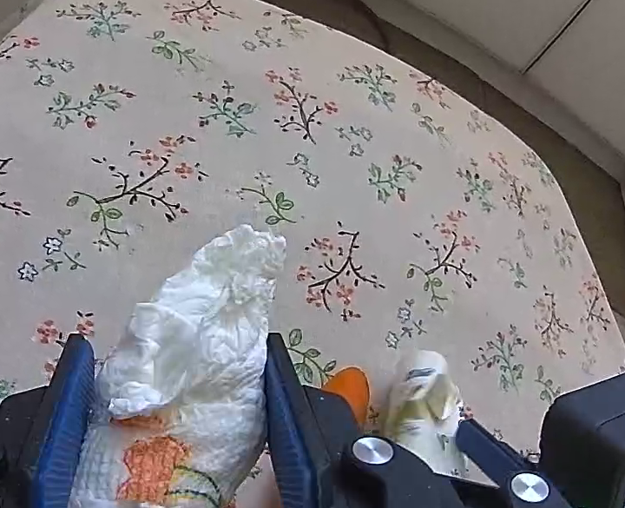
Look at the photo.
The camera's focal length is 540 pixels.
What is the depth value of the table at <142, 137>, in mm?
~287mm
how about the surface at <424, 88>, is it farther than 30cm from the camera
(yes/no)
Yes
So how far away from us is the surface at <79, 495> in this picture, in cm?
~9.0cm
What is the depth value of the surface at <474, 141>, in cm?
~42.4cm
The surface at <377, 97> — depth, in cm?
~38.4cm
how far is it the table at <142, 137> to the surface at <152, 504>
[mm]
~236mm
